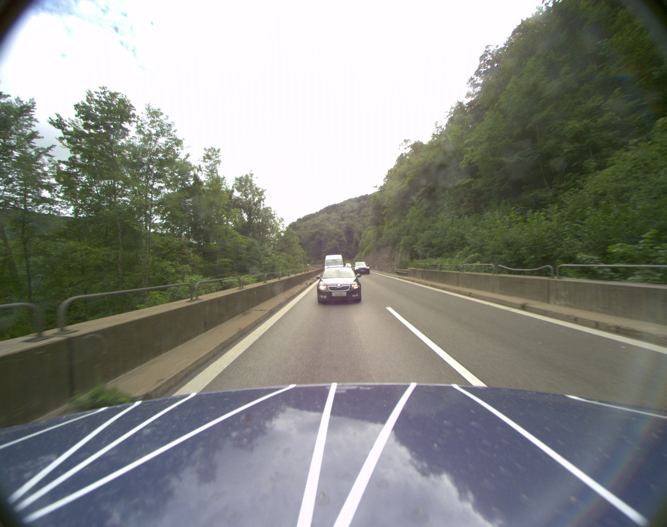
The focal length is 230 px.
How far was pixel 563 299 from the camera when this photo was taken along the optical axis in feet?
20.3

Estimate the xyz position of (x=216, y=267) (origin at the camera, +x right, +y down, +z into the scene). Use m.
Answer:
(-15.58, 0.18, 30.73)

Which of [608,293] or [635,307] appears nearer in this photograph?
[635,307]

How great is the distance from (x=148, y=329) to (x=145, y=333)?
0.07m

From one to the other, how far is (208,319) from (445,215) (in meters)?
21.5

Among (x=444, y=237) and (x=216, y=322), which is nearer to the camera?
(x=216, y=322)

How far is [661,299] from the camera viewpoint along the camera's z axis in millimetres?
4304

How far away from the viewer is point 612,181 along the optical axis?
27.2ft

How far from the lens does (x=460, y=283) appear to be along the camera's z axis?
11467 mm

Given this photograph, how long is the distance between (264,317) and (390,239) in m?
28.9

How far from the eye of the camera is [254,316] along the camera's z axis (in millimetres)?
7315

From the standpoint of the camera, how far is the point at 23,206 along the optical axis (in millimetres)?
19038

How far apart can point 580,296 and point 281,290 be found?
10759 millimetres

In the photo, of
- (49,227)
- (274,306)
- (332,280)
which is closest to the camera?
(274,306)

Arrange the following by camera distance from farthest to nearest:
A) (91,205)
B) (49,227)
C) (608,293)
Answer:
(49,227) → (91,205) → (608,293)

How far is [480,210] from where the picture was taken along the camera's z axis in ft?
70.0

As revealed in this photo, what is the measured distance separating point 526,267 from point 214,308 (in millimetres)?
13828

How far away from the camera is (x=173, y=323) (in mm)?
4131

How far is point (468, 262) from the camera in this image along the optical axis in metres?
16.0

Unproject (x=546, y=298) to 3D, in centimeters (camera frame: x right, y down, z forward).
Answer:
(609, 93, 676)

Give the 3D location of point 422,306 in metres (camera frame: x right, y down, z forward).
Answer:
(3.22, 1.46, 8.57)

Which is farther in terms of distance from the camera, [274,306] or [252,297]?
[274,306]

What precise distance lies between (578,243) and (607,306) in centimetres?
582
